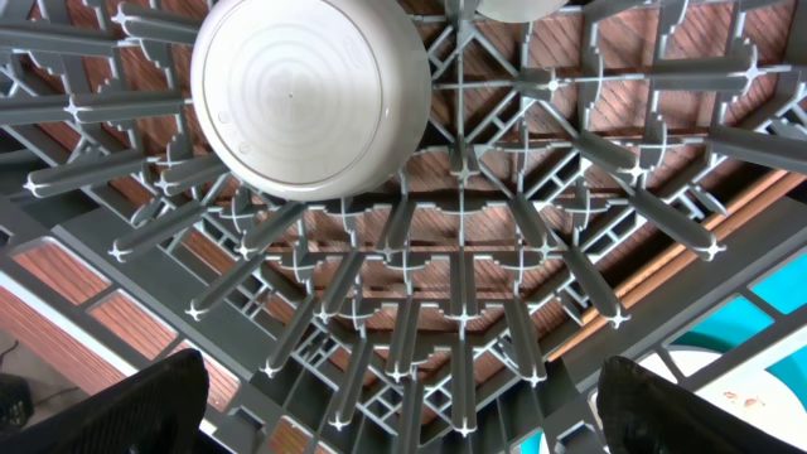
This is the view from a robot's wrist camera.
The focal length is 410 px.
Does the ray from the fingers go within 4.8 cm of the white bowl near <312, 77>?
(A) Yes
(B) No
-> (B) No
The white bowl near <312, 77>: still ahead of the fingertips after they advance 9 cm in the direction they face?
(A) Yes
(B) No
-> (A) Yes
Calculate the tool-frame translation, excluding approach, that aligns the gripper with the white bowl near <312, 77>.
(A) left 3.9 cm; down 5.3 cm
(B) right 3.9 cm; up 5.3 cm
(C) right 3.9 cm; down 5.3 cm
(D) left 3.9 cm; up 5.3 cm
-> (D) left 3.9 cm; up 5.3 cm
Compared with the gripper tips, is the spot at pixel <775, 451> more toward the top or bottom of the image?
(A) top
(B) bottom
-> (B) bottom
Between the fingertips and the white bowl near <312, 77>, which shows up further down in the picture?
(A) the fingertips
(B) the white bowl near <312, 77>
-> (A) the fingertips
